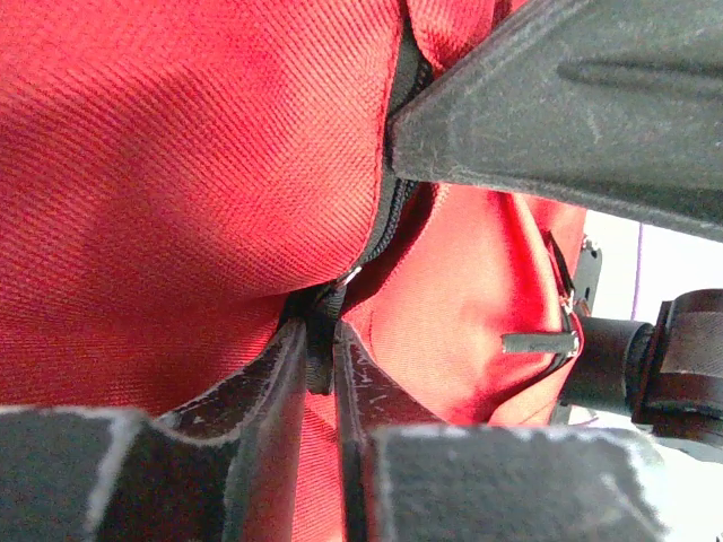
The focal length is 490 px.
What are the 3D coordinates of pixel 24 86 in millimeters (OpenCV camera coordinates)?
(-64, -35, 89)

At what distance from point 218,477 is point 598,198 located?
8.2 cm

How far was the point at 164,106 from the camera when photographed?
0.333ft

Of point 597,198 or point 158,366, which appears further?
point 158,366

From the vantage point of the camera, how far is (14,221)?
3.87 inches

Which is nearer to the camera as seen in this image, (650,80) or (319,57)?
(650,80)

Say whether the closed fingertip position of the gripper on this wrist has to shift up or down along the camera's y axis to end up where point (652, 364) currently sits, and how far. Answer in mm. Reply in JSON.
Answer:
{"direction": "down", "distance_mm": 36}

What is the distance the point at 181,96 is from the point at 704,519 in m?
0.72

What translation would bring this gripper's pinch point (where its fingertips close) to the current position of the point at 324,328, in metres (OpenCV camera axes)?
(0.001, -0.001, -0.003)

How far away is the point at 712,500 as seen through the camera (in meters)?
0.59

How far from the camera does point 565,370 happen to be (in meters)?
0.31

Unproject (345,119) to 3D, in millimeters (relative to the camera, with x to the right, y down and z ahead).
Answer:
(-4, -36, 116)

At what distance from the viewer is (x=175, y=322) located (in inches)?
5.12

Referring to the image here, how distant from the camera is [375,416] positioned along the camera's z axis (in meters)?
0.08

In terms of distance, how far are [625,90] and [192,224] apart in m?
0.09

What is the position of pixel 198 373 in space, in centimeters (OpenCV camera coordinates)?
(-4.8, 3.0, 14.3)

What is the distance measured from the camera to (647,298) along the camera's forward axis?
0.47 metres

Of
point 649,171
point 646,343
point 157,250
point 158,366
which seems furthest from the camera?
point 646,343

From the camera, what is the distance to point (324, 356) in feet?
0.36

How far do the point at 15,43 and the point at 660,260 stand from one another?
1.744 ft

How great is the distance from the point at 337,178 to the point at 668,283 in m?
0.49

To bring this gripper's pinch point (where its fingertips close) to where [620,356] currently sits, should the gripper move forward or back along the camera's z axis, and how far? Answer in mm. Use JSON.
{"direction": "forward", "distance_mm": 155}

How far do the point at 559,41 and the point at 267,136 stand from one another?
62 millimetres

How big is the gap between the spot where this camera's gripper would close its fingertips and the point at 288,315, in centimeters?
1.1

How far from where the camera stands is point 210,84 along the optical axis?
10.4 cm

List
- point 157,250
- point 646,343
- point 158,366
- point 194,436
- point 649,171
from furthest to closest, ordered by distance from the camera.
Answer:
point 646,343, point 158,366, point 157,250, point 649,171, point 194,436
